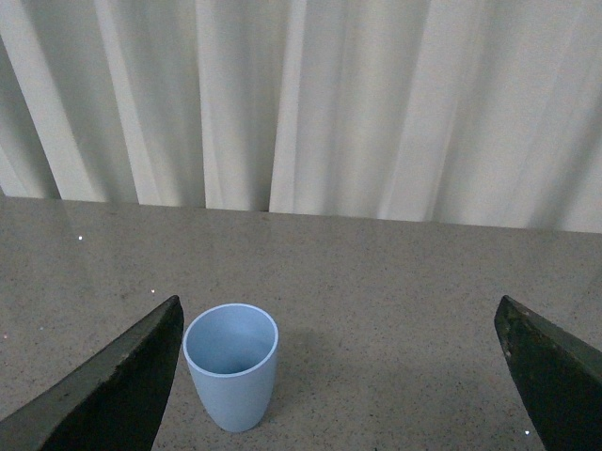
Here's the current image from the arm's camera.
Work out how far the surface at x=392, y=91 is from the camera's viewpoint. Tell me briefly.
572 millimeters from the camera.
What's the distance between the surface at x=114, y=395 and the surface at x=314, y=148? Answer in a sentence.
It comes to 584 millimeters.
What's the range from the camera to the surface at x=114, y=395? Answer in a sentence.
The depth is 68 millimeters.
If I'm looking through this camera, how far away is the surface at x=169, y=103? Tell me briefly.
Maybe 628 millimeters.
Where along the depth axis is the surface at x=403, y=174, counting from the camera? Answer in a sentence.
I'd say 631 millimeters.
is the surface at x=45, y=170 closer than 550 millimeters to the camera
no
